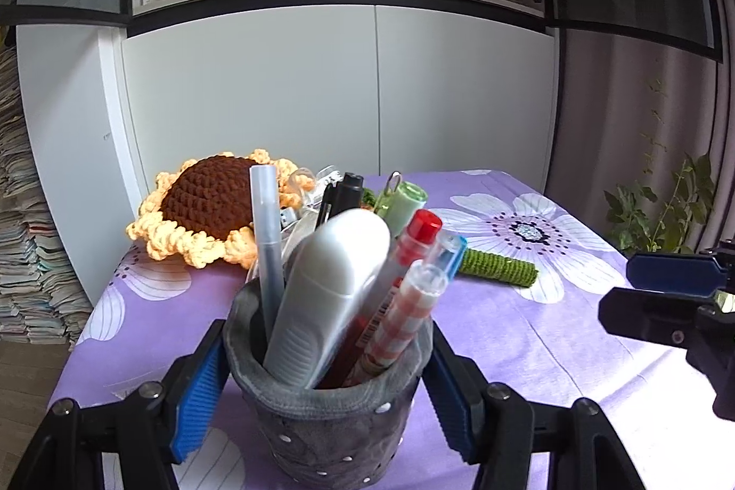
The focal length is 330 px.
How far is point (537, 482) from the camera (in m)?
0.11
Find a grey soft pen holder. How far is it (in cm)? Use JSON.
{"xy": [327, 426], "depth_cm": 7.9}
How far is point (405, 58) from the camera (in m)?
0.59
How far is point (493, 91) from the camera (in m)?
0.65
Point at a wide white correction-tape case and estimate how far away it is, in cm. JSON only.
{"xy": [332, 287], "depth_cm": 6.5}
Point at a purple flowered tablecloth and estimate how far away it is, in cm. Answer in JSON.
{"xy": [565, 373], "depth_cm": 17.0}
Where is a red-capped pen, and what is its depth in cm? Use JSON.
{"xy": [412, 239], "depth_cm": 7.6}
